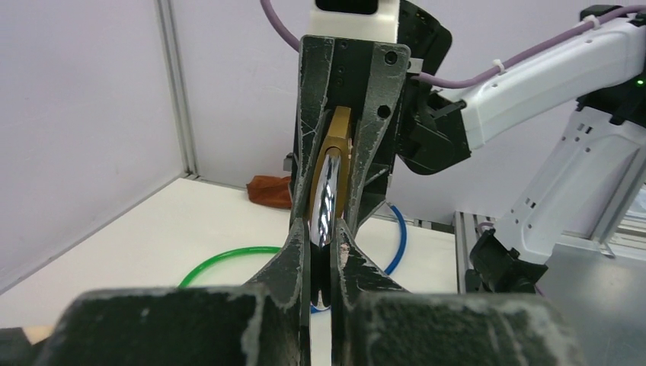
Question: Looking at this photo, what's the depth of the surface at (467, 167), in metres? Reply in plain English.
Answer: The surface at (467, 167) has a depth from the camera of 0.733 m.

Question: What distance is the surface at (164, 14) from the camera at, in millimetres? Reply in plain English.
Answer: The surface at (164, 14) has a depth from the camera of 750 mm.

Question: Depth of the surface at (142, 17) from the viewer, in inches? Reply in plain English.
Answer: The depth of the surface at (142, 17) is 28.0 in.

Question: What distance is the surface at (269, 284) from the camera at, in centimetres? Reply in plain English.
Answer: Seen from the camera, the surface at (269, 284) lies at a depth of 7.8 cm.

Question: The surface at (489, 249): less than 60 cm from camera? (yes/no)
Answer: Yes.

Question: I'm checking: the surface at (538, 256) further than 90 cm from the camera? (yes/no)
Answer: No.

